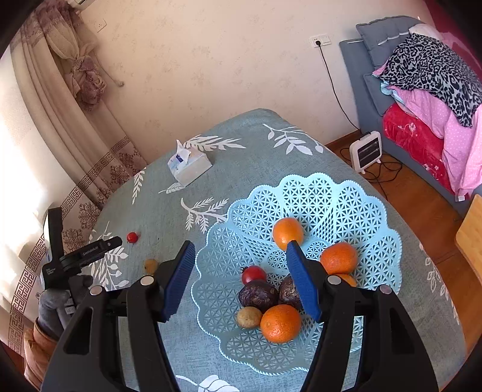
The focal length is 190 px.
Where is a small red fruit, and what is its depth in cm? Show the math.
Pixel: (253, 273)
Edges: (241, 276), (265, 272)
Apparent size = sqrt((265 - 241)**2 + (276 - 272)**2) = 24 px
Physical size ~ 2.7 cm
Depth = focal length * physical size / apparent size = 190 * 2.7 / 24 = 21.4 cm
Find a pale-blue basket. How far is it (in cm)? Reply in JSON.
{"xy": [333, 213], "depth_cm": 20.0}
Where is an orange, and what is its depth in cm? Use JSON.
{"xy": [280, 326], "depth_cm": 12.8}
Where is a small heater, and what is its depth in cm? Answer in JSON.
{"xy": [365, 151], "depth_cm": 103.2}
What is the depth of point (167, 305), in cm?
6.6
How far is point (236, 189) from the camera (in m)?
0.358
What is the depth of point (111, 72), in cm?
79.7
